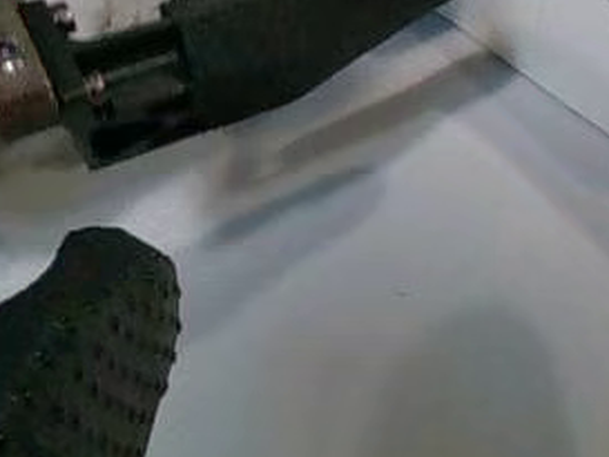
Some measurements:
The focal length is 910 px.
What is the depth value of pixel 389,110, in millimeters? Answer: 191 millimeters
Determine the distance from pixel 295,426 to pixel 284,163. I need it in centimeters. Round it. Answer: 6 centimeters
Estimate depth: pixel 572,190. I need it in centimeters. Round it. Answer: 16 centimeters
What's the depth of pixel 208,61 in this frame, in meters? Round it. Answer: 0.15 meters
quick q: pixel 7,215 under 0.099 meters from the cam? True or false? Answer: False
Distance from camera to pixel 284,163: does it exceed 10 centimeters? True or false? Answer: True
